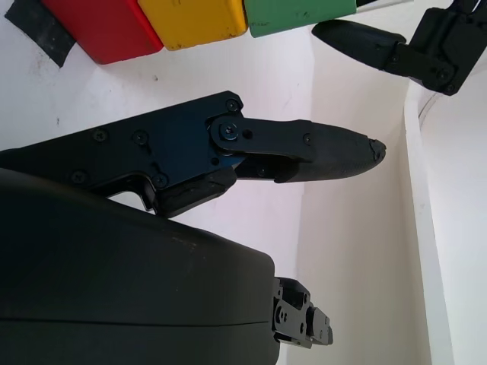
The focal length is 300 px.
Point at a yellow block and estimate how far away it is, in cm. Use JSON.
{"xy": [183, 23], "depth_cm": 14.1}
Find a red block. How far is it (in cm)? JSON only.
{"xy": [112, 30], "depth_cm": 15.0}
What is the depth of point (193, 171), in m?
0.084
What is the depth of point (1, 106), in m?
0.129
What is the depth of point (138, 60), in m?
0.209
